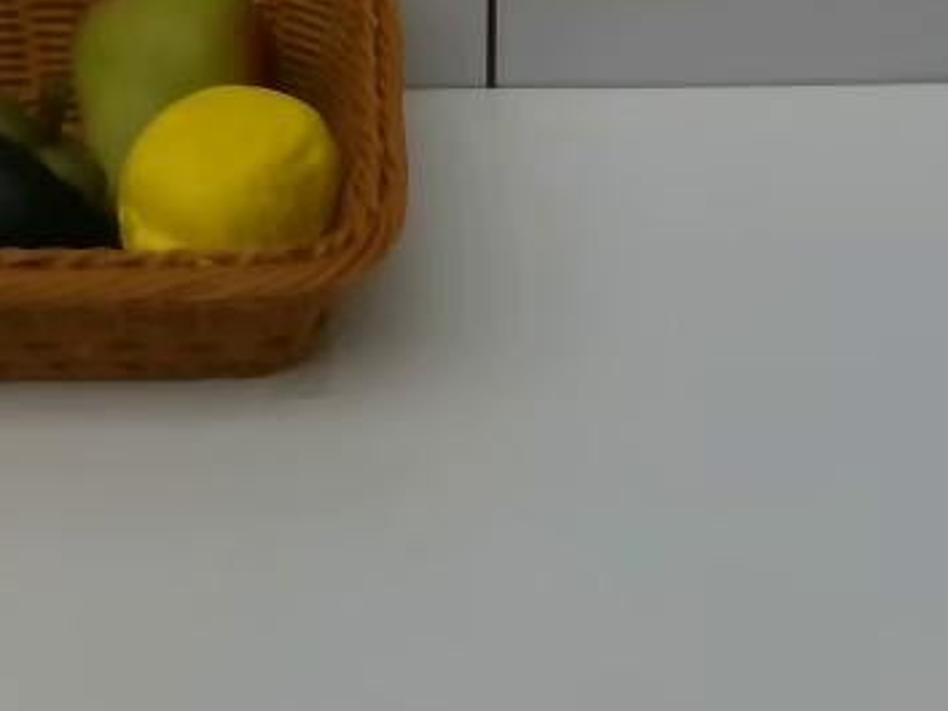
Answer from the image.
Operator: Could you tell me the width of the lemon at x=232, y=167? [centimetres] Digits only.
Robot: 6.8
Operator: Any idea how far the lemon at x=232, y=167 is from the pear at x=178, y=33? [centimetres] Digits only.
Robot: 7.1
